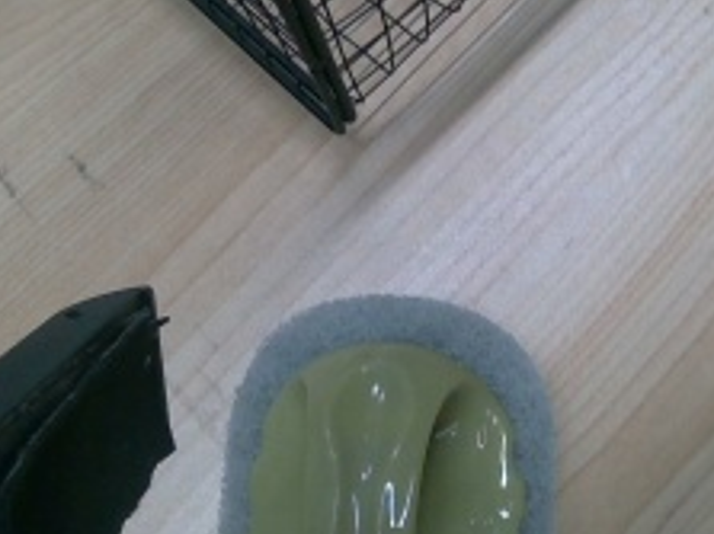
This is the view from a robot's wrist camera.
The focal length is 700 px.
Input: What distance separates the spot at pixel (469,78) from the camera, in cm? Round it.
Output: 20 centimetres.
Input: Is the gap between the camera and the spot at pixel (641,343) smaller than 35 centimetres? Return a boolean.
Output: True
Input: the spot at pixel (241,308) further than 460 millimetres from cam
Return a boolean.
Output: False
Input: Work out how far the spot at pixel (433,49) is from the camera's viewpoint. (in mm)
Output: 207 millimetres.
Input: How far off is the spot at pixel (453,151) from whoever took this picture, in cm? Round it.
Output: 20 centimetres.
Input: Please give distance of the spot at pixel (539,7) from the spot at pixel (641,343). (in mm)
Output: 103 millimetres.
